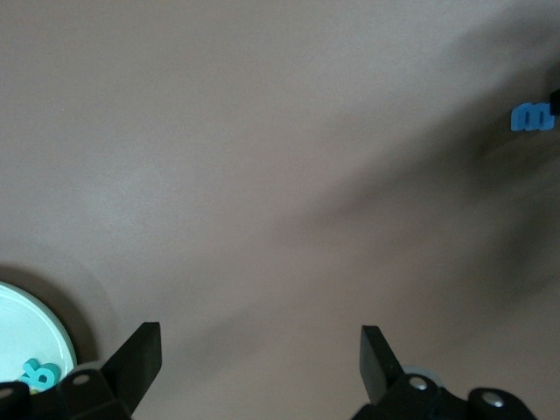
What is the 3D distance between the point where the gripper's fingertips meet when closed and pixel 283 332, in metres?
0.204

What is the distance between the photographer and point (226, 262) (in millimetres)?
344

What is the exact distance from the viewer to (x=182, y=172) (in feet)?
1.075

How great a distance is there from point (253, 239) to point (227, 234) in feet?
0.087

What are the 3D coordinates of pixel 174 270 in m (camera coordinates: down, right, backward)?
(0.058, -0.110, -0.345)

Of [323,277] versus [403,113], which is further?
[323,277]

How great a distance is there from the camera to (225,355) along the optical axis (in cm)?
36.2

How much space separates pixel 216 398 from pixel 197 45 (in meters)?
0.362

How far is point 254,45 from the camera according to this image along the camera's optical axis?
308mm

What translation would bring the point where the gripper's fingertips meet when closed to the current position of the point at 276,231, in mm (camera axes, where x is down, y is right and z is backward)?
(-45, 4, -174)

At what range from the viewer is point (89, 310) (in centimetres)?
35.2

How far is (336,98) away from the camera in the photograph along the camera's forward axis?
0.316m

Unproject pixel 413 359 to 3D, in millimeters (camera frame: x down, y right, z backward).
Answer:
(157, 141, -364)

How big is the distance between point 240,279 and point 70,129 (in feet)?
0.716

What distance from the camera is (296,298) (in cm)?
35.1

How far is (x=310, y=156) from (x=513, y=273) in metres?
0.243

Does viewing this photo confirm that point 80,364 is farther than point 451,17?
Yes

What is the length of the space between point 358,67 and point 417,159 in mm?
103

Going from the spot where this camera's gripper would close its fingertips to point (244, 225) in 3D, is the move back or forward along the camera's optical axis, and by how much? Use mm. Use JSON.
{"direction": "forward", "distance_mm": 173}

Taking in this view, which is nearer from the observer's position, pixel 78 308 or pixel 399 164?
pixel 399 164

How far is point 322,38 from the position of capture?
30.7 cm

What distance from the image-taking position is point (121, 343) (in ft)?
1.178

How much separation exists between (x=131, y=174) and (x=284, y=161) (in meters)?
0.149

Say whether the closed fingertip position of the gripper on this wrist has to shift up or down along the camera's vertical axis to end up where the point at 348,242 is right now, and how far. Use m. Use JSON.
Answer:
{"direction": "up", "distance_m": 0.033}

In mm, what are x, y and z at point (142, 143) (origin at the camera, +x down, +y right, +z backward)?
(-67, -134, -323)
